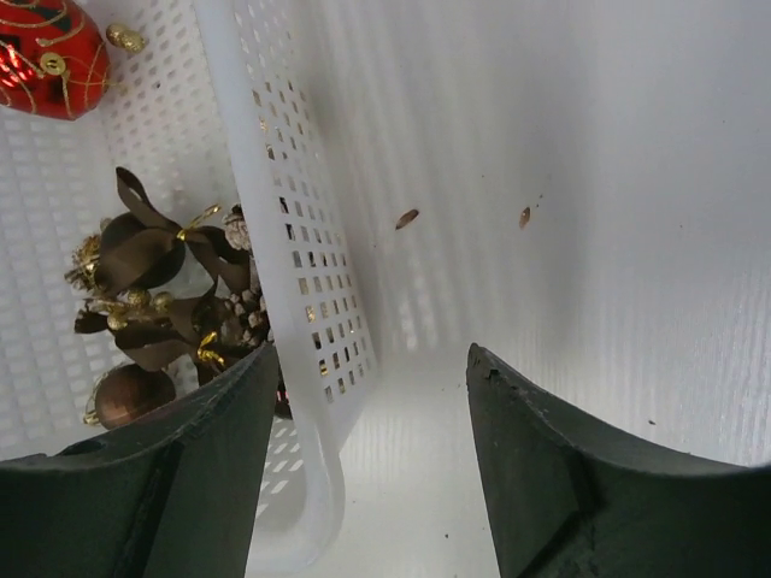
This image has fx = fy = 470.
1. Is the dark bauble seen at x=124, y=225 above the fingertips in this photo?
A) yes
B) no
A
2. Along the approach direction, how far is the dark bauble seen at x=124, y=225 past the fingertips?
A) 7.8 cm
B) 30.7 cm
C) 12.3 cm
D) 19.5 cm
C
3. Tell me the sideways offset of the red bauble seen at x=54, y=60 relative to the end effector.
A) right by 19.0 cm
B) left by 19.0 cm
B
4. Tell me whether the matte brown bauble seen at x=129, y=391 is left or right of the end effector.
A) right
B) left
B
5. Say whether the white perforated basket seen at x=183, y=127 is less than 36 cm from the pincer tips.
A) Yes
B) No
A
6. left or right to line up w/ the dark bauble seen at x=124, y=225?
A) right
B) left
B
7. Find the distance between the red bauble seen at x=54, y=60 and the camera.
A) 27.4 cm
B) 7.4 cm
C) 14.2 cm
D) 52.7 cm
A
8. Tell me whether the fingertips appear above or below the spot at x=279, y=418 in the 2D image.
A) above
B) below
A
